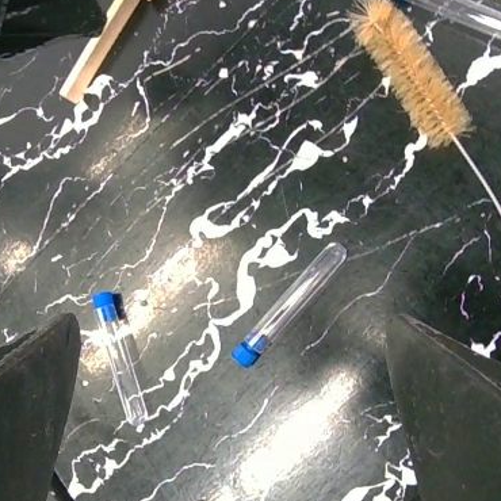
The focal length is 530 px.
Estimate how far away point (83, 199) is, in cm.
36.1
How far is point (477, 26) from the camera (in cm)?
29.5
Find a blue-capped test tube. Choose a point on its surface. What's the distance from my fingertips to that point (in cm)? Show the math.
Where the fingertips would meet: pixel (230, 325), depth ~ 14.9 cm
Blue-capped test tube: pixel (322, 267), depth ~ 29.9 cm
Forward = object depth - fingertip depth = 29.9 - 14.9 = 15.0 cm
Right of the fingertips ~ 5.0 cm
Down from the fingertips ~ -1.3 cm
Total distance = sqrt(forward**2 + right**2 + down**2) = sqrt(15.0**2 + 5.0**2 + (-1.3)**2) = 15.9 cm
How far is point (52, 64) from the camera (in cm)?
38.4
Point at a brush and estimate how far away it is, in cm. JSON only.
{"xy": [383, 30], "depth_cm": 29.2}
